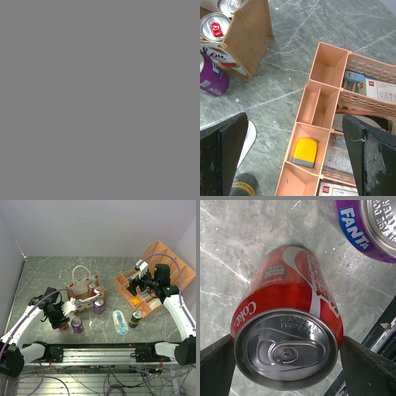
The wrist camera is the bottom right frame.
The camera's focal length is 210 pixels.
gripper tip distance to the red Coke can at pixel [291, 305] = 53 millimetres
